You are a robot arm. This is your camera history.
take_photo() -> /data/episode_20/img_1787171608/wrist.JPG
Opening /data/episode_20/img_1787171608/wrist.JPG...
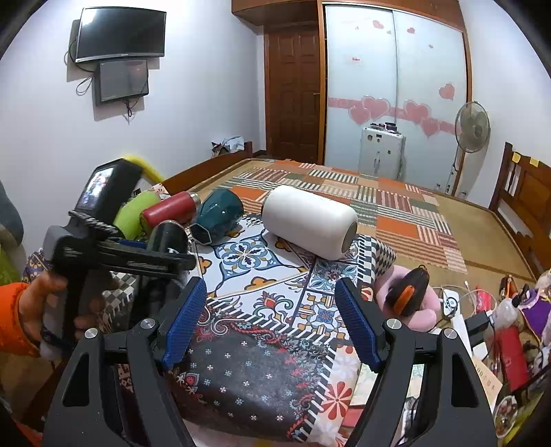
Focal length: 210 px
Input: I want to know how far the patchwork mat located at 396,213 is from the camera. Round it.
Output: about 81 cm
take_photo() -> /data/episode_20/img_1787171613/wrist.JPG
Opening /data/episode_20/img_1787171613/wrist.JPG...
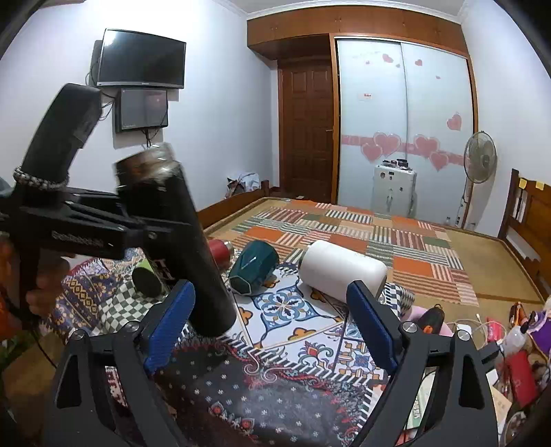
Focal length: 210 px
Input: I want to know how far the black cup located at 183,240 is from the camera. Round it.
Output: about 15 cm
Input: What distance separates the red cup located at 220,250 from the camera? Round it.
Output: about 42 cm
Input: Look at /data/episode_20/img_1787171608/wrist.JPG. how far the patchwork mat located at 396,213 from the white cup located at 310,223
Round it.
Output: about 73 cm
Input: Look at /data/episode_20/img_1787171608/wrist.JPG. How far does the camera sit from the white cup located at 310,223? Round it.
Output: about 28 cm
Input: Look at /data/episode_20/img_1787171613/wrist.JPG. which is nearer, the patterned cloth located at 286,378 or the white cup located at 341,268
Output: the patterned cloth
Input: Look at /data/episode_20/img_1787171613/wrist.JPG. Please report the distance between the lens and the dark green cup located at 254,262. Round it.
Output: about 35 cm
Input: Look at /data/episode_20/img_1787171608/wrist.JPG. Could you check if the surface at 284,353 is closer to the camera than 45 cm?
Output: yes
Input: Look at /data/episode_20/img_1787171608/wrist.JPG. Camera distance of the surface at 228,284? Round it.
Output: about 27 cm
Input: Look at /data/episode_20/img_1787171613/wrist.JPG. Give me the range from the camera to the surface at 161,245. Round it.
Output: about 15 cm
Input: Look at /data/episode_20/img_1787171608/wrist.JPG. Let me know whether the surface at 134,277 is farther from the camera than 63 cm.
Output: no
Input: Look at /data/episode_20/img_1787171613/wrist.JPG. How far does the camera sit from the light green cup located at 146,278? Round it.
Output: about 32 cm
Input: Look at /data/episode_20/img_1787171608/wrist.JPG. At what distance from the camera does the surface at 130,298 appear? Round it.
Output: about 24 cm
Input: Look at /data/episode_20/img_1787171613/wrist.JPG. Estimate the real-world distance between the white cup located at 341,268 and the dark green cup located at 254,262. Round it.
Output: about 14 cm
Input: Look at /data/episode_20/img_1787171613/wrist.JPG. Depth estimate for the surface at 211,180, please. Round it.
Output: about 194 cm
